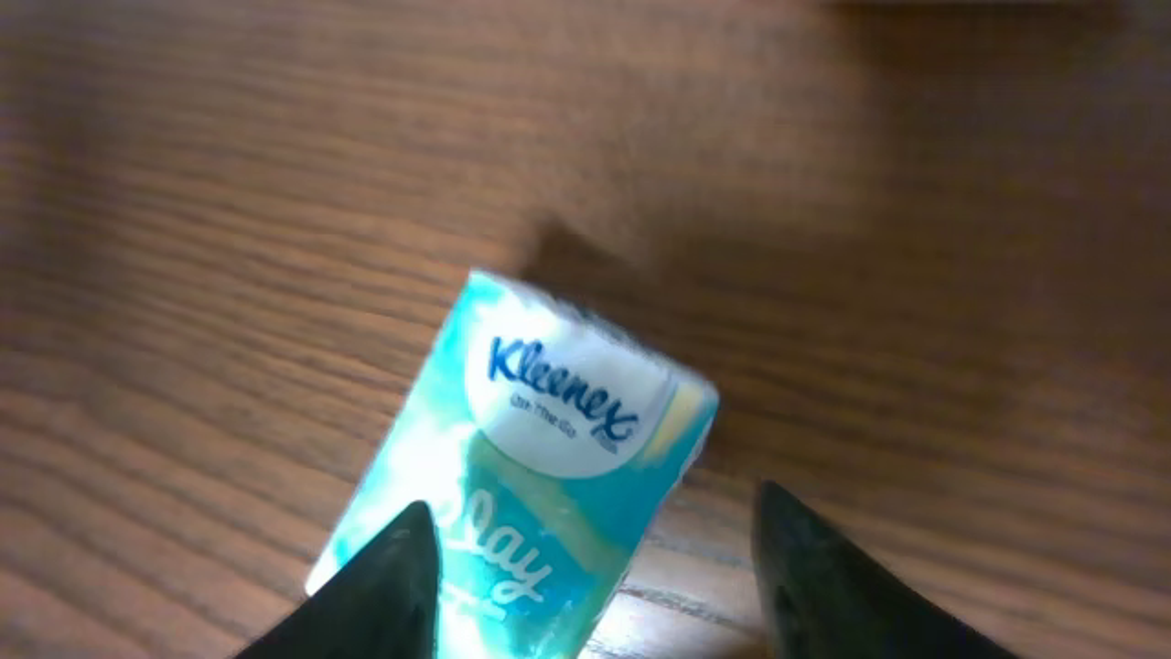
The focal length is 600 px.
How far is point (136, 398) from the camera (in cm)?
15.9
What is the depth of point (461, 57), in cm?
14.6
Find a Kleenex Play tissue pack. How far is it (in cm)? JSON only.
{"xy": [542, 445], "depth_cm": 10.3}
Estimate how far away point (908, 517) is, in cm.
11.8
